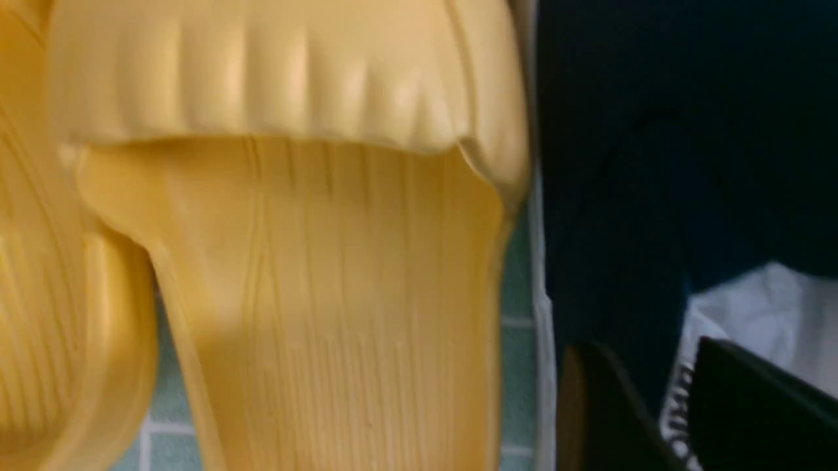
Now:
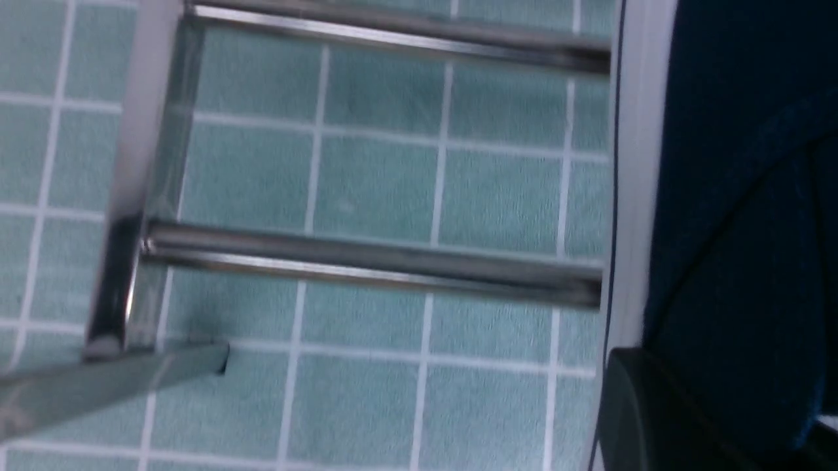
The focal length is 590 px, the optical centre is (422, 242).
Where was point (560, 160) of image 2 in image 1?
out of view
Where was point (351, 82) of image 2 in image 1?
out of view
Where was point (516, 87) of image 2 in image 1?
out of view
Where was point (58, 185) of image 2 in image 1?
out of view
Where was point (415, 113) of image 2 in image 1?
out of view
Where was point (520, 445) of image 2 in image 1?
out of view
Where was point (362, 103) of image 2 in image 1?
out of view
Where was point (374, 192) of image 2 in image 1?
out of view
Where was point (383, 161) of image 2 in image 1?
out of view
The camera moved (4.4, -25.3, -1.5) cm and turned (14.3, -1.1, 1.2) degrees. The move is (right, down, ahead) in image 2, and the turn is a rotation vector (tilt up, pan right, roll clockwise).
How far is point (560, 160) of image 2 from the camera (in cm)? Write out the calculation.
In image 1: out of view, so can't triangulate
Depth by eye ≈ 22.9 cm
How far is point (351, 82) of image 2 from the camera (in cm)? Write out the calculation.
In image 1: out of view, so can't triangulate
Depth by eye ≈ 22.8 cm
